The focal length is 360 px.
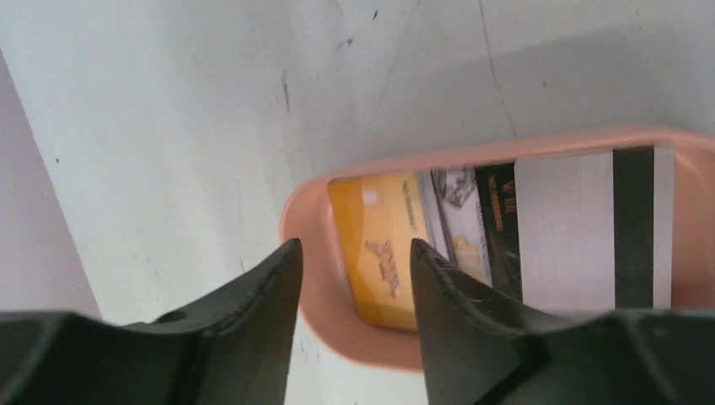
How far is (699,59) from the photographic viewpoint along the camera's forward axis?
0.13 m

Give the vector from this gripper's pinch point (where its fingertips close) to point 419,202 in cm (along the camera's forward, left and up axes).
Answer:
(2.6, -3.1, 1.8)

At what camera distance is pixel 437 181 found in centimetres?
17.6

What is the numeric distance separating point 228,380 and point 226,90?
0.681 ft

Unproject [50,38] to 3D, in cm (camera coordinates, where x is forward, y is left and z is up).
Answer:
(30.3, 26.1, 14.0)

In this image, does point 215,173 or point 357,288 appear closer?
point 357,288

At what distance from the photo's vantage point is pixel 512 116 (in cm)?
16.2

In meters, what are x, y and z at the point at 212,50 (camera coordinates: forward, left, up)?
(0.228, 0.093, 0.097)

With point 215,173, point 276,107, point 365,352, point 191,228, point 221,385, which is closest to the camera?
point 221,385

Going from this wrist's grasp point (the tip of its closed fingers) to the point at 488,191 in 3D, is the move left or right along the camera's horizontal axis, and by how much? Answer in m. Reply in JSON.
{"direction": "right", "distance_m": 0.061}

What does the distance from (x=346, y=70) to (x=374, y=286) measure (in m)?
0.12

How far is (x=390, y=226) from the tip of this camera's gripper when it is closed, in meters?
0.04

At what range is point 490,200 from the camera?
167 mm

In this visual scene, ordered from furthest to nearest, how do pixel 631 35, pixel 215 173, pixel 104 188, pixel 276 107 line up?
1. pixel 104 188
2. pixel 215 173
3. pixel 276 107
4. pixel 631 35

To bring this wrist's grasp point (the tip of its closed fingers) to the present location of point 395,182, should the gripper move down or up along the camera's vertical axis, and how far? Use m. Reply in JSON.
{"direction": "up", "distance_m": 0.028}

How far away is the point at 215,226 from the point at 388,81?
0.17 m

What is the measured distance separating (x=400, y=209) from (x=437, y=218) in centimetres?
1.8

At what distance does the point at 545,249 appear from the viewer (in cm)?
16.4

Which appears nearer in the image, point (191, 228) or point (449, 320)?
point (449, 320)

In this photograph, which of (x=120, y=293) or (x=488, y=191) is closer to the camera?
(x=488, y=191)

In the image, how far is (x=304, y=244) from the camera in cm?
20.6

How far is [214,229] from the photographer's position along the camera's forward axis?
0.28 m

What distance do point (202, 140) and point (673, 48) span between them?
0.26 meters

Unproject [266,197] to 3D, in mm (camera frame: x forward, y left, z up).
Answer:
(243, 62, 4)

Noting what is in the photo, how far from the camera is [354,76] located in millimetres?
190

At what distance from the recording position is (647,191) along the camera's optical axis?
5.53 inches

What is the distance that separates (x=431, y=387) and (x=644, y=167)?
117 mm
